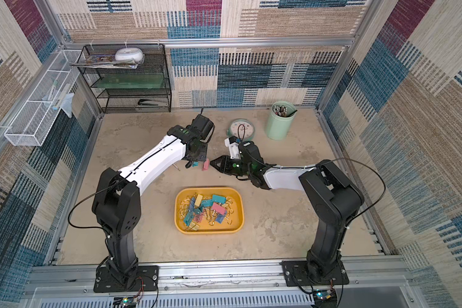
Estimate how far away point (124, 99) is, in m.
1.206
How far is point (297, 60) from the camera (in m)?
1.060
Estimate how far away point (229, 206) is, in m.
0.887
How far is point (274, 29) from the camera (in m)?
0.940
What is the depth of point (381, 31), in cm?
84.4
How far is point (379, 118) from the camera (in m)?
0.863
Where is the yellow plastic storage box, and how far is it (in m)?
(198, 211), 0.837 m
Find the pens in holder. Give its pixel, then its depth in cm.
(281, 111), 97.7 cm
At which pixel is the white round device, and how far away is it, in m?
(128, 54), 0.918 m
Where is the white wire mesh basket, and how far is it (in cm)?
(30, 127), 71.2 cm
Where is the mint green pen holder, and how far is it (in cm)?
(278, 127), 105.3 cm
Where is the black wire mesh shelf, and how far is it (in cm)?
(134, 77), 107.4 cm
